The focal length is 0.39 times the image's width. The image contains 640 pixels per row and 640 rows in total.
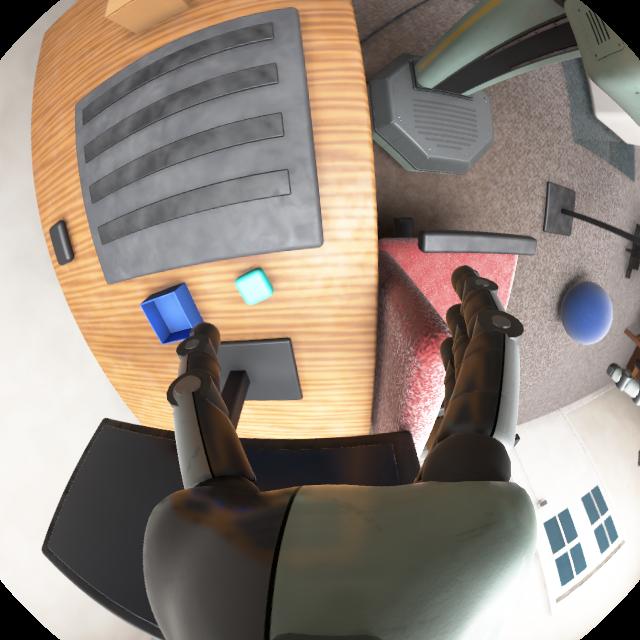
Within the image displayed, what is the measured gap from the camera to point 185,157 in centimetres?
28.5

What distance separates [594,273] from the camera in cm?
110.3

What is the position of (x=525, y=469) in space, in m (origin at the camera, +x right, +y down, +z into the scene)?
(2.109, 1.535, 1.595)

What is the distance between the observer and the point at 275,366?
1.668 ft

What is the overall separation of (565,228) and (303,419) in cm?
185.1

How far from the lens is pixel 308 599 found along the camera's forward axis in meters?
0.015

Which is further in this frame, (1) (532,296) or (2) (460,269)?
(1) (532,296)

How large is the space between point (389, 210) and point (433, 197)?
0.770 ft

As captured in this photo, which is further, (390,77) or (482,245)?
(390,77)

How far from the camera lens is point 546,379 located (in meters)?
1.689

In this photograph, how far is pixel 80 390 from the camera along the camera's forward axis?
3.434 ft

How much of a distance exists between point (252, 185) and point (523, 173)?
4.776 ft

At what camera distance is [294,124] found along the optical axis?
27.4 cm

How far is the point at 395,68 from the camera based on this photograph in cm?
53.4

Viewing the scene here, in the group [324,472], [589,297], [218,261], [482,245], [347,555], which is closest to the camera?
[347,555]

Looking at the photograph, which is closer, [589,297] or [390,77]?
[390,77]

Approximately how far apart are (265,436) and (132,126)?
32.28 inches

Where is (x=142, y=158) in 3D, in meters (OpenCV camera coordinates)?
(-0.294, -0.267, 0.275)

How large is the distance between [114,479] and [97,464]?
6.7 cm

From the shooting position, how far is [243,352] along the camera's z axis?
0.491m

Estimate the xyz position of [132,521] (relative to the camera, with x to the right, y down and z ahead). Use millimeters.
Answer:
(-279, 300, 205)

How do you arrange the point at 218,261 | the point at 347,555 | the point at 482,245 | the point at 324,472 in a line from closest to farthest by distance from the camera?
the point at 347,555, the point at 324,472, the point at 218,261, the point at 482,245

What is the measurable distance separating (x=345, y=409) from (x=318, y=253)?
0.400 metres
